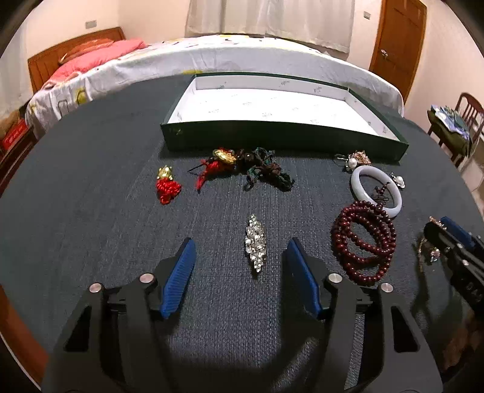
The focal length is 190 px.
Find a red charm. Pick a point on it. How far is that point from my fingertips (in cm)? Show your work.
Where the fingertips would meet: pixel (241, 244), depth ≈ 13.1 cm
Red charm: pixel (168, 189), depth ≈ 14.6 cm
Forward = object depth − fingertip depth = 14.6 − 13.1 = 1.5 cm
Right of the fingertips ≈ -6.0 cm
Down from the fingertips ≈ -4.0 cm
Total distance = √(forward² + right² + down²) = √(1.5² + (-6.0)² + (-4.0)²) = 7.4 cm
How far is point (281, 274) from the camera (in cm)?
11.4
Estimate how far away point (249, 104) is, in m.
0.269
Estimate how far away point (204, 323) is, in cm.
9.1
